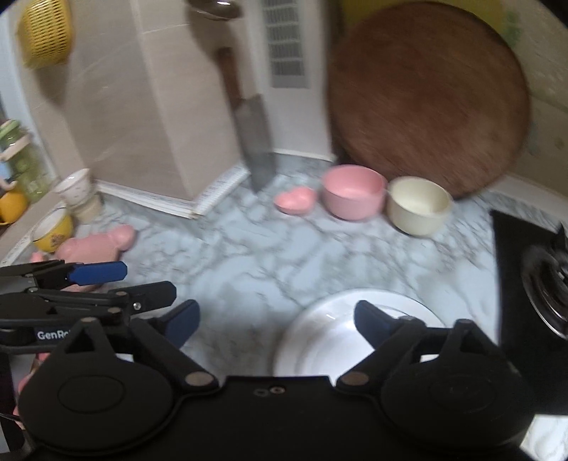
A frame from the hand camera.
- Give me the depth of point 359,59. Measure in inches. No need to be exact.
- 13 in, roughly.
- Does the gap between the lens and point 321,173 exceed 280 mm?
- Yes
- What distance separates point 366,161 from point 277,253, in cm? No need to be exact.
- Close to 25 cm.
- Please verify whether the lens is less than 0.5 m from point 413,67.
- Yes
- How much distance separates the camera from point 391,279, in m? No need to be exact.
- Depth: 0.35 m.
